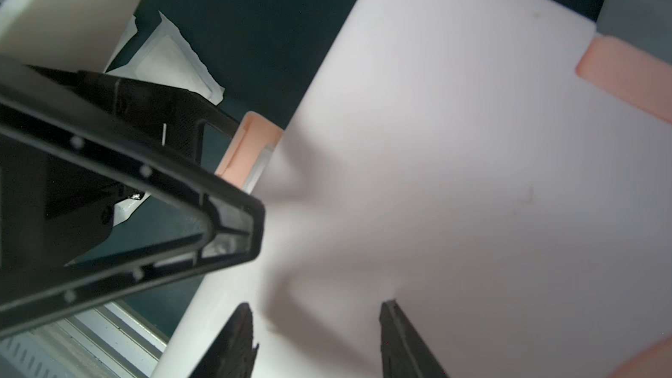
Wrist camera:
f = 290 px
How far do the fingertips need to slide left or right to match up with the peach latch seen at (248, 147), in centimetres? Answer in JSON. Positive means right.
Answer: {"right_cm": -3.4}
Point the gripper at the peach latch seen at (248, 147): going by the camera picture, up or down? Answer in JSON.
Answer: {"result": "up"}
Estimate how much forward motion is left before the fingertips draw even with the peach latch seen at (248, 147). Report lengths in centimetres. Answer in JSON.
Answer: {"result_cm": 8.3}
